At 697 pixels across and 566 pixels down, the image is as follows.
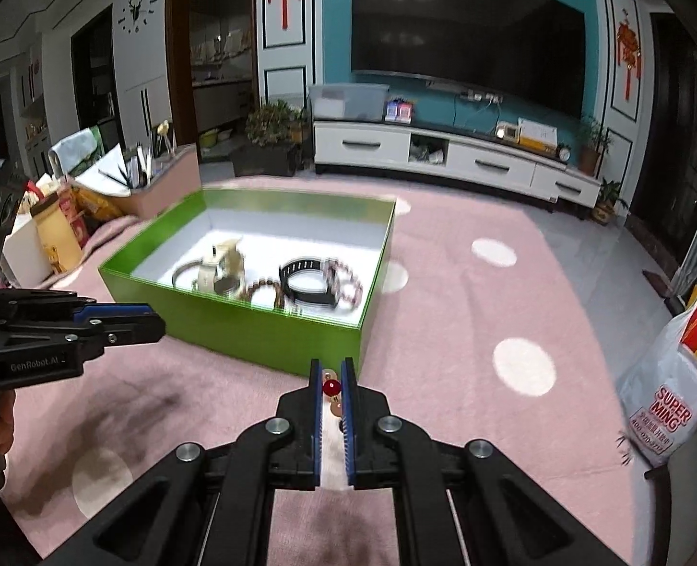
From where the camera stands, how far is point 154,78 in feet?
5.73

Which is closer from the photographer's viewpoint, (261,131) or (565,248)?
(565,248)

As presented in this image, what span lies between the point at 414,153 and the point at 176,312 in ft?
5.94

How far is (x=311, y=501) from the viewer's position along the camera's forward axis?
0.15 meters

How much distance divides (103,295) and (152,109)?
9.084 feet

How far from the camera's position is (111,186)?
39.3cm

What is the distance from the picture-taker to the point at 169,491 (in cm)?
4.2

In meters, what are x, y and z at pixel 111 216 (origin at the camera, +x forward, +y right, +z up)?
(0.436, -0.468, 0.137)

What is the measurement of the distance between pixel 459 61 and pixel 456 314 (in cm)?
195.1

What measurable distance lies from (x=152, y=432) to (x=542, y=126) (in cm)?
240.3

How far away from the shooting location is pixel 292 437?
71 mm

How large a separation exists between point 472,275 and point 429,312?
9.6 cm

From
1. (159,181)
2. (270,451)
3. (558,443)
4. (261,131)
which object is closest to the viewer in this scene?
(270,451)

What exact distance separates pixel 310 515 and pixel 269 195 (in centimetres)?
34.9

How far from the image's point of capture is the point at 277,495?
153 mm

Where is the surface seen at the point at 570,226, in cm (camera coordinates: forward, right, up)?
(157.0, 151.9, 39.3)

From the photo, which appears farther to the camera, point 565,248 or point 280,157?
point 280,157

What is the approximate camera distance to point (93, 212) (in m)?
0.40

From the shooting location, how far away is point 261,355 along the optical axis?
222 mm

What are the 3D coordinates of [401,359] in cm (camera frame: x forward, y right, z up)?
(24.8, 4.7, -6.6)

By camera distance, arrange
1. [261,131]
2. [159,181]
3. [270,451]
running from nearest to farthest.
[270,451]
[159,181]
[261,131]

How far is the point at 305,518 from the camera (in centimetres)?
14.2

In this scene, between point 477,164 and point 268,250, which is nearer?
point 268,250
